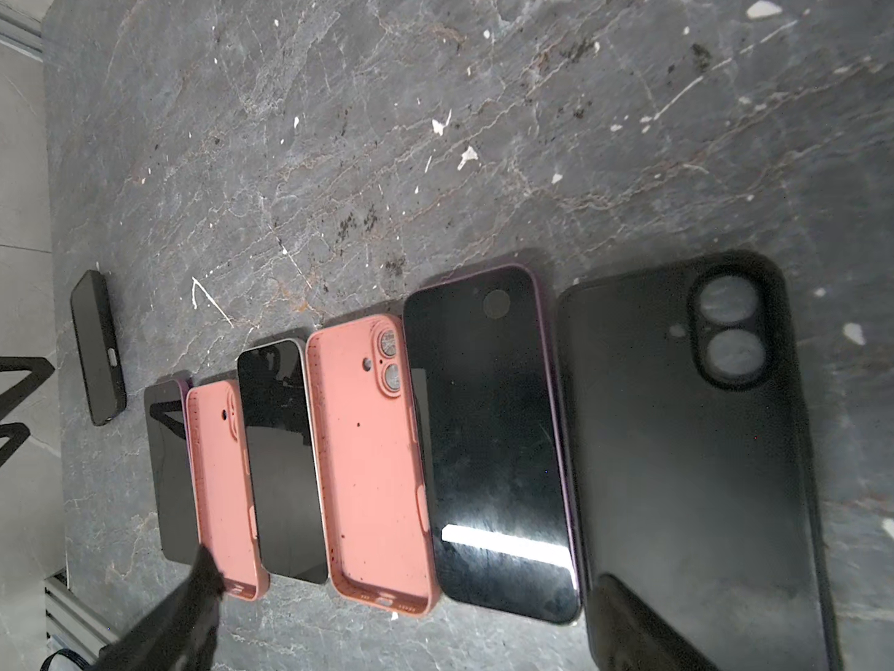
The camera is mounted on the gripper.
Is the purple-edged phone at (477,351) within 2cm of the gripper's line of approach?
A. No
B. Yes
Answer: A. No
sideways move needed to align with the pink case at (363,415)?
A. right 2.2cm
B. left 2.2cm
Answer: B. left 2.2cm
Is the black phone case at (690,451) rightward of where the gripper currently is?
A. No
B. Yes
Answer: B. Yes
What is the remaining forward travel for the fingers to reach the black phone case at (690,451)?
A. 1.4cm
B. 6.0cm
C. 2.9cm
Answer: B. 6.0cm
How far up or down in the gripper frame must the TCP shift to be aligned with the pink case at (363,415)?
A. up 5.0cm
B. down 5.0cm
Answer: B. down 5.0cm
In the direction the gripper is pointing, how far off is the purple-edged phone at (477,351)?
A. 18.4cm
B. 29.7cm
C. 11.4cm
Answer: C. 11.4cm
